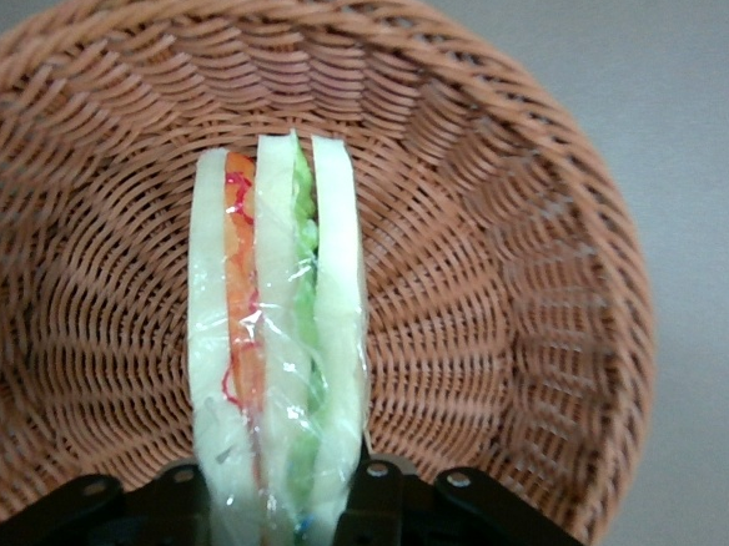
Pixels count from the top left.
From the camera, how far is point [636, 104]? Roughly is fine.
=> Point [636, 104] lies at roughly 215mm from the camera.
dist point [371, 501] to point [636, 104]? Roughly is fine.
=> From point [371, 501] to point [636, 104] it is 205mm.
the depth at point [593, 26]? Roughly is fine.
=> The distance between the camera and point [593, 26] comes out to 208mm.
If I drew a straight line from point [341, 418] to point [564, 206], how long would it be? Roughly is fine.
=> Point [341, 418] and point [564, 206] are 107mm apart.
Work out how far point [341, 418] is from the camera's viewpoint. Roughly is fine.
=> Looking through the camera, point [341, 418] is about 122mm away.
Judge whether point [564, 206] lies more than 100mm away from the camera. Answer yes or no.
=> yes
